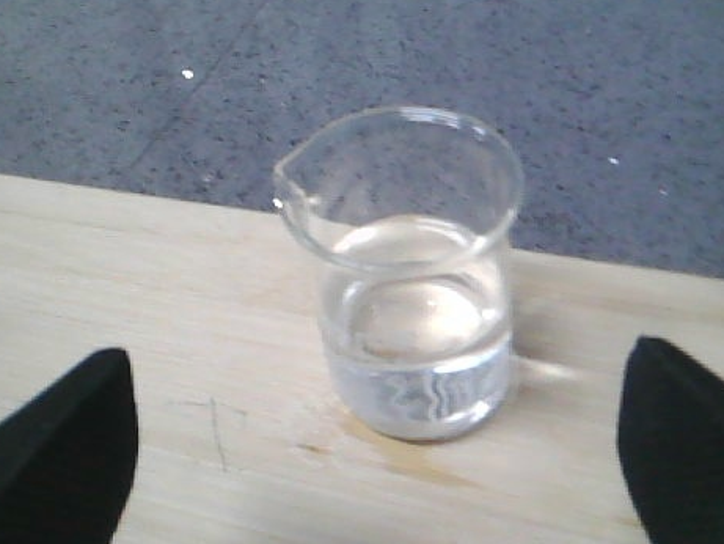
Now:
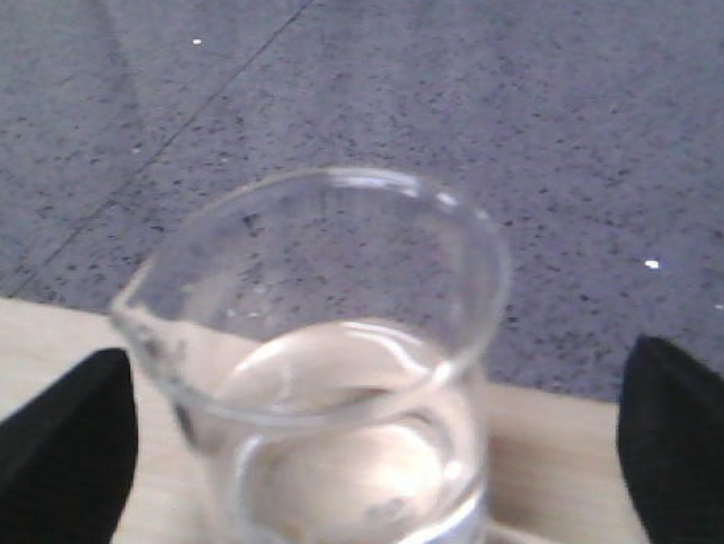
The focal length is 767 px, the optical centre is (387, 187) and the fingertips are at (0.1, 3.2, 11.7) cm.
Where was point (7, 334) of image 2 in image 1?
[123, 216]
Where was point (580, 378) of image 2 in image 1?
[556, 245]
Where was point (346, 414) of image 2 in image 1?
[415, 272]
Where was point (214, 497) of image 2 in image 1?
[326, 319]
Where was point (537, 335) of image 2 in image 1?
[524, 216]
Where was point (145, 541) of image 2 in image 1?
[257, 348]
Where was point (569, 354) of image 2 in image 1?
[548, 228]
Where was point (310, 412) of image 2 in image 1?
[392, 270]
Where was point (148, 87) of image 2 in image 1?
[188, 17]
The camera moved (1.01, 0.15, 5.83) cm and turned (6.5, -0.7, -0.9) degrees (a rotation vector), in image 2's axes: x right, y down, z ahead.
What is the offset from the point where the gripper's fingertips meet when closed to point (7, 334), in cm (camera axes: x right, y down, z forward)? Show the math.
Match in image 1: (123, 216)
Lens distortion: small
Without the rotation = (123, 216) rotated by (-6.5, 0.7, 0.9) degrees = (130, 299)
Disparity in x = 130 - 7 = 123 px
Pixels from centre = 130 - 387 = -257 px
Depth = (focal length × move right - pixels from centre × move ahead) / disparity = (767 × 1.01 - (-257) × 5.83) / 123 = (774.67 - (-1498.31)) / 123 = 2272.98 / 123 = 18.5 cm
Right of the camera = (x - centre x) × depth / focal length = (7 - 387) × 18.5 / 767 = -9.2 cm
Down from the camera = (y - centre y) × depth / focal length = (334 - 187) × 18.5 / 767 = 3.5 cm
From the fingertips = (right, down, depth) - fingertips = (-9.2, 3.5, 18.5) - (0.1, 3.2, 11.7) = (-9.3, 0.3, 6.8) cm
If I closed now, would that point be between the fingertips? no
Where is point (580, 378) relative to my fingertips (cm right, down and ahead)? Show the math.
Match in image 1: (556, 245)
Lens distortion: small
Without the rotation = (556, 245) rotated by (-6.5, 0.7, 0.9) degrees = (567, 337)
Disparity in y = 337 - 378 = -41 px
Pixels from centre = 337 - 187 = 150 px
Depth = (focal length × move down - pixels from centre × move ahead) / disparity = (767 × 0.15 - 150 × 5.83) / (-41) = (115.05 - 874.5) / (-41) = -759.45 / (-41) = 18.5 cm
Right of the camera = (x - centre x) × depth / focal length = (580 - 387) × 18.5 / 767 = 4.7 cm
Down from the camera = (y - centre y) × depth / focal length = (378 - 187) × 18.5 / 767 = 4.6 cm
From the fingertips = (right, down, depth) - fingertips = (4.7, 4.6, 18.5) - (0.1, 3.2, 11.7) = (4.6, 1.4, 6.8) cm
If I closed now, would that point be between the fingertips? no
